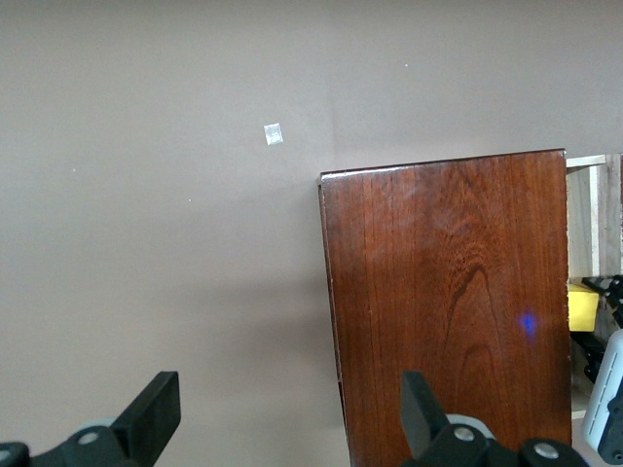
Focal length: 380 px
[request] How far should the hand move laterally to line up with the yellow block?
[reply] 13.1 in right.
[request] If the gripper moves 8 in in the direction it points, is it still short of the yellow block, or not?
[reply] Yes.
